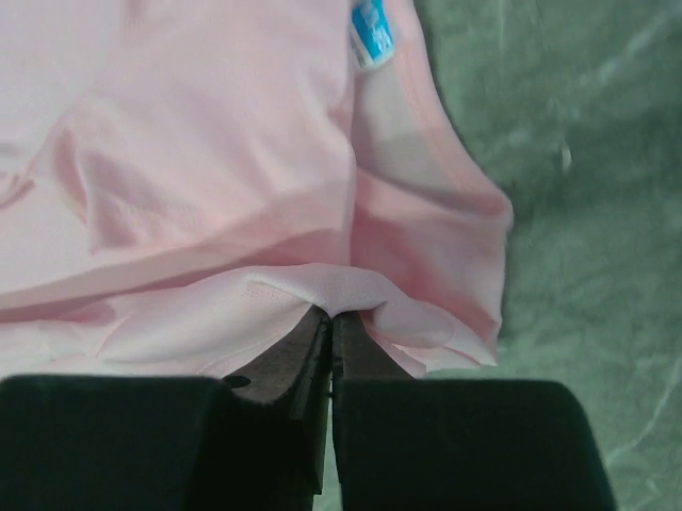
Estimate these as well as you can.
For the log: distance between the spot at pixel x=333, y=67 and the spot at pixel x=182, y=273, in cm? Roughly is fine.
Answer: 13
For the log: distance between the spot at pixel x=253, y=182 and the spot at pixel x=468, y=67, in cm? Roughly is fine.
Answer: 10
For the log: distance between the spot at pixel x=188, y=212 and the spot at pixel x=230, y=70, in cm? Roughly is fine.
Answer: 7
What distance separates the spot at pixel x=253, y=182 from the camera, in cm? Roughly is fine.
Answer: 19
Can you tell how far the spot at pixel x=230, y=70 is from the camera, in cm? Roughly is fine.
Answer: 17
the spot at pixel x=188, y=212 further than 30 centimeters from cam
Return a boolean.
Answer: false
